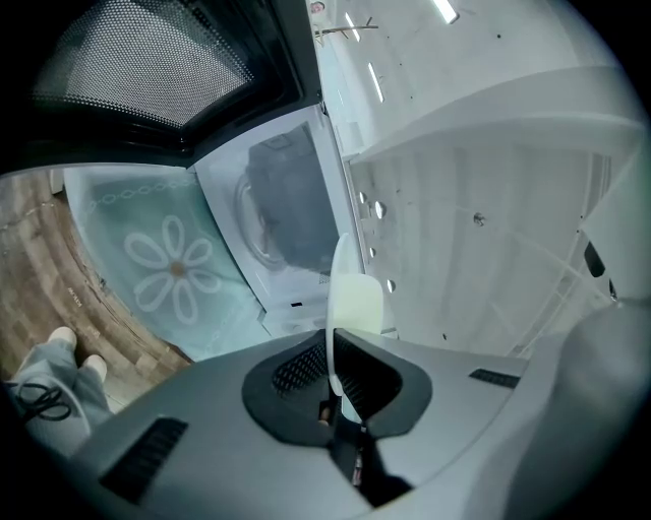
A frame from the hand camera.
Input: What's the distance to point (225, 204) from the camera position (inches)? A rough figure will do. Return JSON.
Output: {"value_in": 9}
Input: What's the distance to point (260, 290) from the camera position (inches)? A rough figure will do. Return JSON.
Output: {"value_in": 12}
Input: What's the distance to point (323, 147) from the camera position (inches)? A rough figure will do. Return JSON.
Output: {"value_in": 8}
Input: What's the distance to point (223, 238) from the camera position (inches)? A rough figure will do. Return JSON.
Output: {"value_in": 11}
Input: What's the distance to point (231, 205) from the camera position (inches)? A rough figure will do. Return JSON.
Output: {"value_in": 10}
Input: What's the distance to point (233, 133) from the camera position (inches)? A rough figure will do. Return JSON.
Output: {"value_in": 6}
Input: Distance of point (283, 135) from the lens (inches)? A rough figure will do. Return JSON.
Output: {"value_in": 8}
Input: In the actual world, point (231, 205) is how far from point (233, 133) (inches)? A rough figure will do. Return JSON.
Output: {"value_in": 5}
